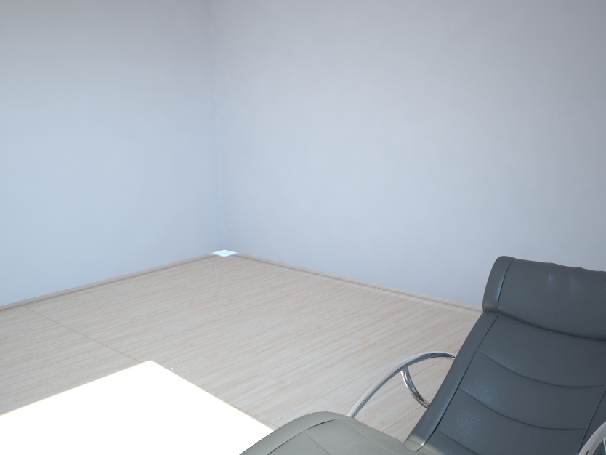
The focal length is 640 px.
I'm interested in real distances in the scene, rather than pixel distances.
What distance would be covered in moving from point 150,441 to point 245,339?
1.43 meters

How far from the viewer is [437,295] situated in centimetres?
538

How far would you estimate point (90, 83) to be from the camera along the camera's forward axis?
19.0 ft

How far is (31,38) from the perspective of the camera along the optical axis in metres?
5.36

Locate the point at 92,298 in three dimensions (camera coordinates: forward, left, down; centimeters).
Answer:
(573, 188, 63)

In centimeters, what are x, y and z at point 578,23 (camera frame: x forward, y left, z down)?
(424, -182, -134)

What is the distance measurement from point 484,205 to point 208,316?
233 cm

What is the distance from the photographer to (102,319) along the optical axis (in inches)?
204

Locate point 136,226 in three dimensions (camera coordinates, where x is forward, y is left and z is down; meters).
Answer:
(6.35, 1.64, -0.01)

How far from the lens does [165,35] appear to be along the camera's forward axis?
6318 mm

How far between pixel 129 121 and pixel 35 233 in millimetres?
1375

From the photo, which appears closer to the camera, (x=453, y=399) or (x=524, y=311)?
(x=453, y=399)

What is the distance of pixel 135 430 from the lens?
3445 mm

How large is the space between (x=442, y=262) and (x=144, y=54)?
344 centimetres

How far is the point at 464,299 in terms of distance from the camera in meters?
5.21

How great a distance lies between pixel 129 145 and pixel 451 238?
3.16 metres

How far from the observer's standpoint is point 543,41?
4423 millimetres

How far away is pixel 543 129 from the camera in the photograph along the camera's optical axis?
453cm

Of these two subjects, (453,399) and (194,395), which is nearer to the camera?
(453,399)

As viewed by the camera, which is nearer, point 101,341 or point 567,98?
point 567,98

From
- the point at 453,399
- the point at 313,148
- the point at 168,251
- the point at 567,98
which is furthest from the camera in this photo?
the point at 168,251

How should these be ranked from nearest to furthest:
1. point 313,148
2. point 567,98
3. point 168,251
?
point 567,98 → point 313,148 → point 168,251

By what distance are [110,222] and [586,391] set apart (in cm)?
473
